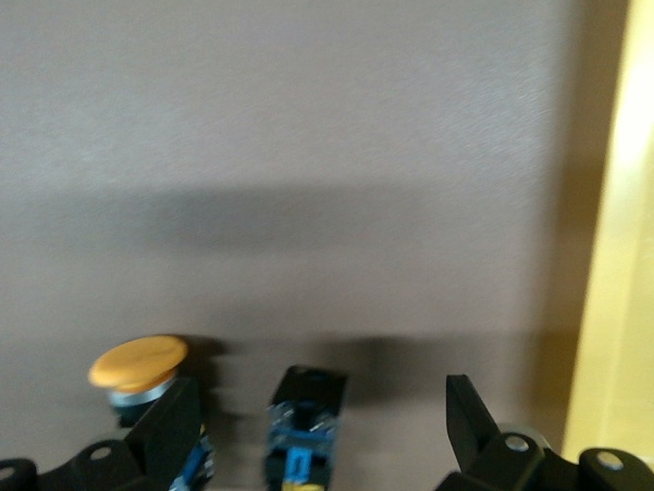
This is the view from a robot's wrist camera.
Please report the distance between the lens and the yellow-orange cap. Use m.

0.183 m

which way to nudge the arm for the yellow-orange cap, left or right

left

